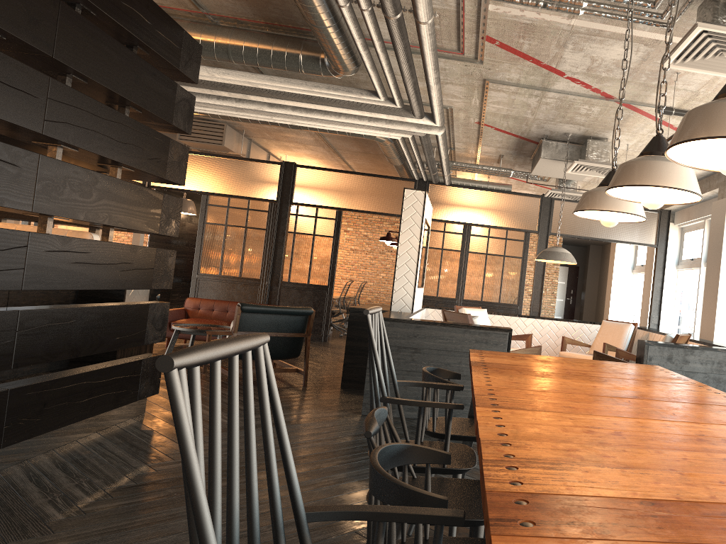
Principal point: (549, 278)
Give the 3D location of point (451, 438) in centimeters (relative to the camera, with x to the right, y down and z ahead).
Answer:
(-45, 74, 271)

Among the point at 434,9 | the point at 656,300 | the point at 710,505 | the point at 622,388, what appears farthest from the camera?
the point at 656,300

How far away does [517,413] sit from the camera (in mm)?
1745

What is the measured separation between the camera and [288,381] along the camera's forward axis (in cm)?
605

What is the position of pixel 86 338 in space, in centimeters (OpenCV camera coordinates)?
(-269, 35, 343)

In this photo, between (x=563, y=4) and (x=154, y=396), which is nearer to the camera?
(x=563, y=4)

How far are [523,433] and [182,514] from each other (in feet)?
6.78

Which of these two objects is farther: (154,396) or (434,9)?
(154,396)

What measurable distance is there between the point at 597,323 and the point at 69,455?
643 cm

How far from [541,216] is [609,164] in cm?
261

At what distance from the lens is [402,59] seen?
4.15 metres

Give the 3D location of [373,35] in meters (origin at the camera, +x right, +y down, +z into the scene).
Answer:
(-1.15, -1.58, 3.85)

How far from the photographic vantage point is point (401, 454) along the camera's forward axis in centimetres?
152

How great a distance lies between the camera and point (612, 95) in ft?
18.3

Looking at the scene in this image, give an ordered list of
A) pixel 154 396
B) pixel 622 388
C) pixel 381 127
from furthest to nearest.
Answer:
pixel 381 127
pixel 154 396
pixel 622 388

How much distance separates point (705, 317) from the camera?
26.2 ft

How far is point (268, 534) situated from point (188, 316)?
21.4ft

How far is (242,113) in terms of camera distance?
244 inches

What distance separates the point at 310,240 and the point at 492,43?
641 cm

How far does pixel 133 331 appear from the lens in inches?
154

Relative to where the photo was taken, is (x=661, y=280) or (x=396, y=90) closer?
(x=396, y=90)

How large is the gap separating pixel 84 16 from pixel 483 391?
10.9 feet

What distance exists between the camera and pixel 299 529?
104 cm
